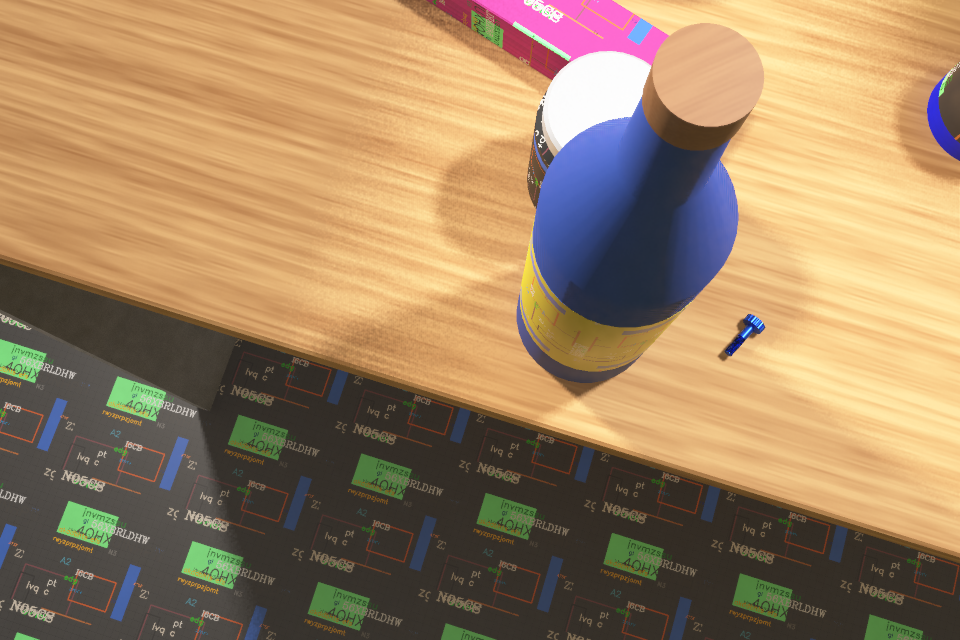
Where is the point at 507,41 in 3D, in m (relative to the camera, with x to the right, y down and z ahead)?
(0.016, -0.161, 0.585)

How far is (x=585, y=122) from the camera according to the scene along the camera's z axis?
48.1cm

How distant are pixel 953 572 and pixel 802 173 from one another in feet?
3.47

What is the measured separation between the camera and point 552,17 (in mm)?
565

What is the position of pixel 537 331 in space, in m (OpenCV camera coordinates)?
(0.028, 0.006, 0.496)

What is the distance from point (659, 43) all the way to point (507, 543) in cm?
98.0

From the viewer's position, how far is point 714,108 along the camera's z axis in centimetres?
26.9

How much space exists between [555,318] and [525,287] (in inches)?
1.59

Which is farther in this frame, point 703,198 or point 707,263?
point 707,263

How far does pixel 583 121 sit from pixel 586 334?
0.11 meters

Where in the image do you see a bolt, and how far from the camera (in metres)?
[745,333], 0.555 metres

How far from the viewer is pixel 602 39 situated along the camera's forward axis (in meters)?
0.56

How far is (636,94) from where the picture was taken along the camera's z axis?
484 millimetres

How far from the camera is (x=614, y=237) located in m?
0.35

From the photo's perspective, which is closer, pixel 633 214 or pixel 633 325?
pixel 633 214

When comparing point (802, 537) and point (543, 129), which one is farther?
point (802, 537)

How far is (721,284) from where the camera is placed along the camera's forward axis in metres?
0.57

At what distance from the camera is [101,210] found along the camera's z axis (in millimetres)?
575
